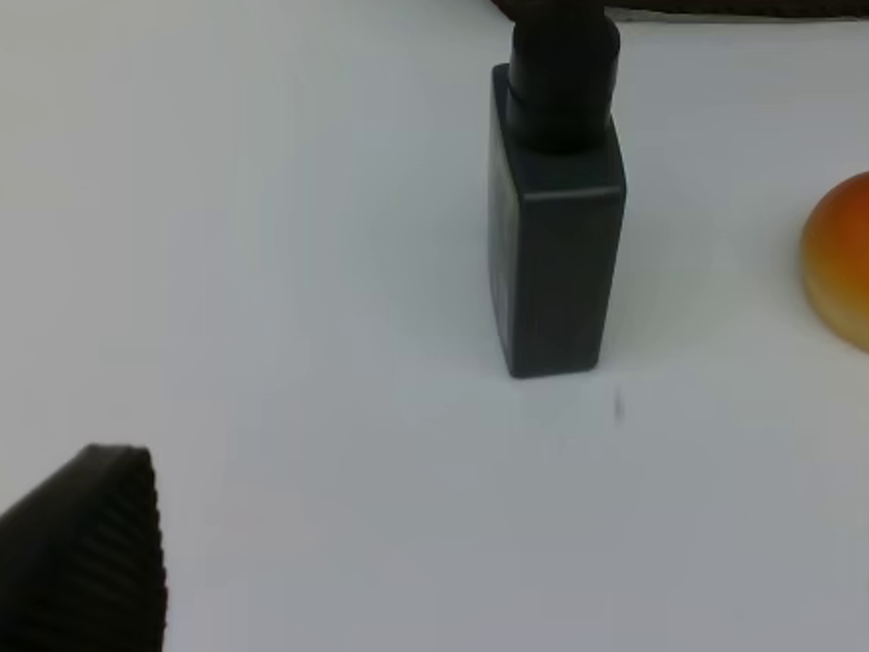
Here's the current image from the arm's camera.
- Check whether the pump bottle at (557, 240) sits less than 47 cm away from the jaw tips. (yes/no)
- yes
